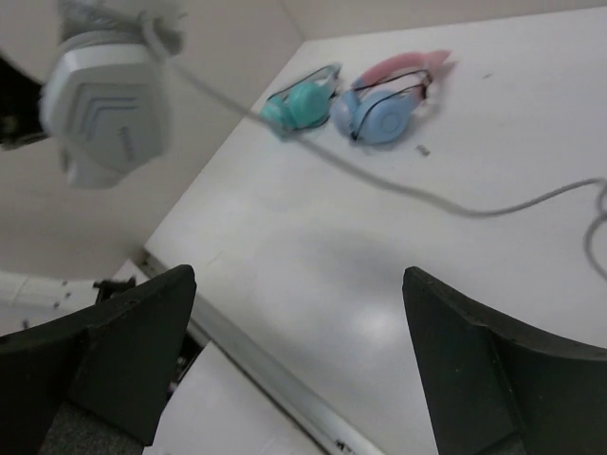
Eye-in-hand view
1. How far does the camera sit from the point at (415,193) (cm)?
54.5
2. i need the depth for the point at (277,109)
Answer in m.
0.754
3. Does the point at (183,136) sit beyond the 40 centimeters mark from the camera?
Yes
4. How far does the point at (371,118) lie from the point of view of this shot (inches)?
23.1
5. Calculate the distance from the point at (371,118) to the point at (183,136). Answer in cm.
49.3
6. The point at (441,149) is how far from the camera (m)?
0.565
